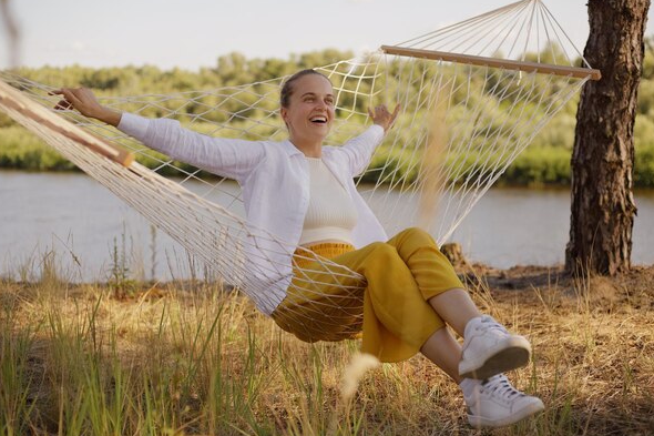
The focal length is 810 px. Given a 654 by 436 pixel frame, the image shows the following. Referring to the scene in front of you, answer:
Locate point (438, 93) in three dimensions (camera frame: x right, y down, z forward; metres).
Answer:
(0.40, -0.45, 2.93)

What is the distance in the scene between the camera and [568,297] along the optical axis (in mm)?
3319

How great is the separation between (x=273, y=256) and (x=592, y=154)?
1735 millimetres

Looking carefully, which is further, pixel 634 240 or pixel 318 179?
pixel 634 240

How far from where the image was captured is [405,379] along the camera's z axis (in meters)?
2.21

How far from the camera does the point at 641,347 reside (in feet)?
8.62

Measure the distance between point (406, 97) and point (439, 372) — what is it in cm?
107

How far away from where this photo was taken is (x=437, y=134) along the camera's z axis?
113 inches

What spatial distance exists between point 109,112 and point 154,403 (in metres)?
0.67

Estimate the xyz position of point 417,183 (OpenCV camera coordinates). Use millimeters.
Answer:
(323, -123, 2902)

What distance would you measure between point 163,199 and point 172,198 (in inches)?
1.9

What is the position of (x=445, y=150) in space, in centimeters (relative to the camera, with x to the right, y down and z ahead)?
(42, -24, 288)

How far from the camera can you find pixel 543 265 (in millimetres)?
4353

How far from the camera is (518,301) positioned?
11.2 ft

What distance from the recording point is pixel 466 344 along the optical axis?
166 centimetres

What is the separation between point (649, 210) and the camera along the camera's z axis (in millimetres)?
6965

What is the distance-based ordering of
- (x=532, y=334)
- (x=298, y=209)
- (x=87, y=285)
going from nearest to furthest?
(x=298, y=209)
(x=532, y=334)
(x=87, y=285)

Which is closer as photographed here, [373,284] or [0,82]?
[0,82]

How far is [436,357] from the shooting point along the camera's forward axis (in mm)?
1754

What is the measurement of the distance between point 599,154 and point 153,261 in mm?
2072

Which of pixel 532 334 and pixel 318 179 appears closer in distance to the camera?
pixel 318 179

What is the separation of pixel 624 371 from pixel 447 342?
0.89 meters

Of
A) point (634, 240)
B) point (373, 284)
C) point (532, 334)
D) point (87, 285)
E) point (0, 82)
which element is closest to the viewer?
point (0, 82)
